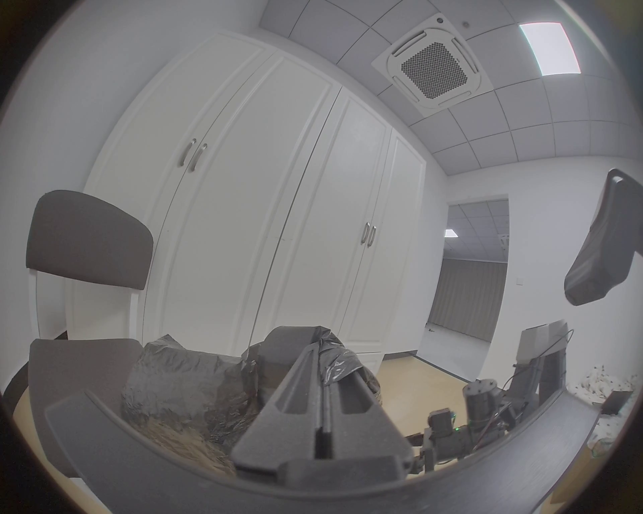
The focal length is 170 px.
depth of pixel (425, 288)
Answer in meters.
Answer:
2.135m.
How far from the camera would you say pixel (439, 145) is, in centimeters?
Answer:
187.7cm.
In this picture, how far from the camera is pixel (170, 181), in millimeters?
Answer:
430mm.
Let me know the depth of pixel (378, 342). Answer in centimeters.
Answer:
93.3cm.
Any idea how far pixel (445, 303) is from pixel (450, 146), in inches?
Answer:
228.9in.
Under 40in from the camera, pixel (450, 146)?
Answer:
No.
